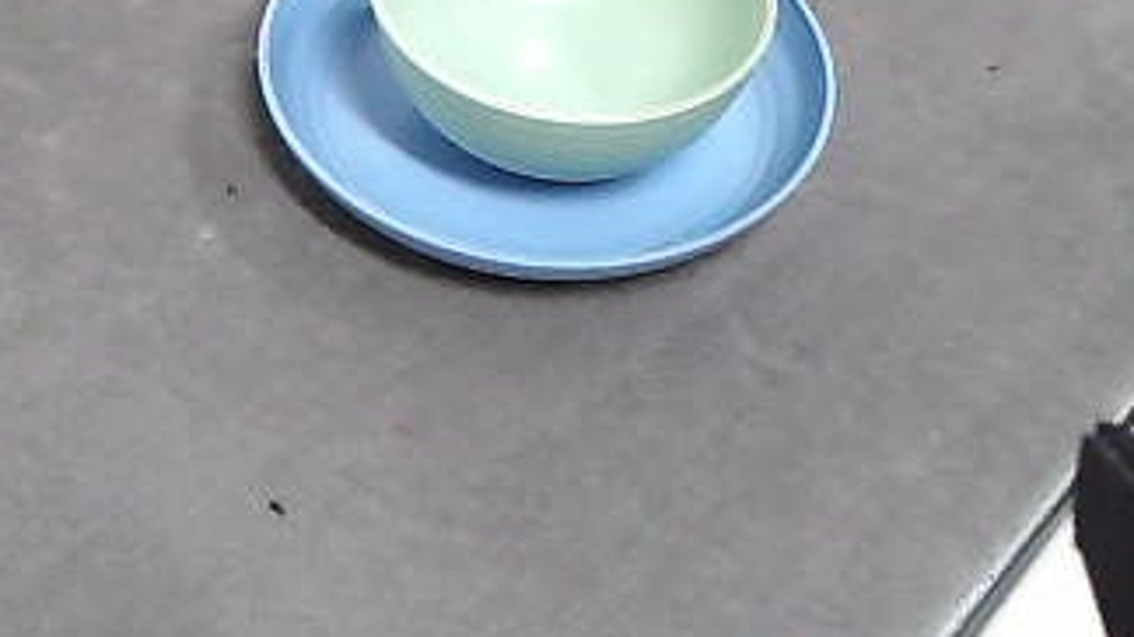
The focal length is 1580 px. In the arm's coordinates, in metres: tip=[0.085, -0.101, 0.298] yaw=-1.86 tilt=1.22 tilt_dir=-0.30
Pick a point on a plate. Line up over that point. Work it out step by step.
Plate: at (348, 113)
Spot straight below the gripper: below the image
Offset right in the image ≈ -0.046 m
Offset up in the image ≈ 0.333 m
Image right, in the arm's axes = (cos(yaw), sin(yaw)) = (cos(-1.86), sin(-1.86)) = (-0.285, -0.958)
Image up, in the arm's axes = (-sin(yaw), cos(yaw)) = (0.958, -0.285)
Move = offset right × image right + offset up × image up = -0.046 × (-0.285, -0.958) + 0.333 × (0.958, -0.285) = (0.332, -0.051) m
New position = tip + move = (0.085, -0.101) + (0.332, -0.051) = (0.417, -0.152) m
Distance to move = √(0.332² + (-0.051)²) = 0.336 m
Lined up already (within 0.02 m)? 0.336 ≥ 0.02, so no
